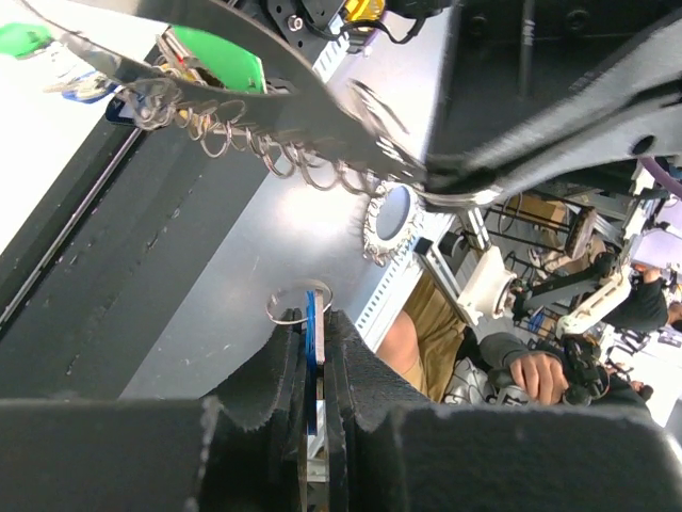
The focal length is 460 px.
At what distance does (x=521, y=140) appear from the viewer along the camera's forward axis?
121 millimetres

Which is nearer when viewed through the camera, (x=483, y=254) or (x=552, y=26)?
(x=552, y=26)

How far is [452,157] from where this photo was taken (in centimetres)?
11.8

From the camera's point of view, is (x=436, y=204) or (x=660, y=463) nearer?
(x=660, y=463)

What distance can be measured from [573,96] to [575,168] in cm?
2.2

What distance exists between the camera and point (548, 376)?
3.133 ft

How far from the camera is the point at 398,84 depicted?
0.594 meters

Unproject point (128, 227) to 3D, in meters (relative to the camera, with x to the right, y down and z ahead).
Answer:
(-0.179, -0.024, 0.382)

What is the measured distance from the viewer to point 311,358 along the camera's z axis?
0.100 meters

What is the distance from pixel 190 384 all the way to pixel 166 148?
0.261 meters

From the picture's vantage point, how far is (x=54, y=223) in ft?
1.097

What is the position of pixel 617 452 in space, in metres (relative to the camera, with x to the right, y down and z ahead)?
(0.019, 0.013, 0.031)

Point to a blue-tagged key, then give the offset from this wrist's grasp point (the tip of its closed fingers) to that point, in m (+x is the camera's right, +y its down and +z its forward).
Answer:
(309,339), offset (-0.001, 0.000, -0.040)

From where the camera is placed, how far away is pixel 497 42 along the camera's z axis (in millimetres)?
152

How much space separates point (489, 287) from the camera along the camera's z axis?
100.7 centimetres

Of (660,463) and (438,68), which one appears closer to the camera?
(660,463)

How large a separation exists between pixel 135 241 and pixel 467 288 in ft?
2.520

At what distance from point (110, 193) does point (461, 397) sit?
0.938 meters
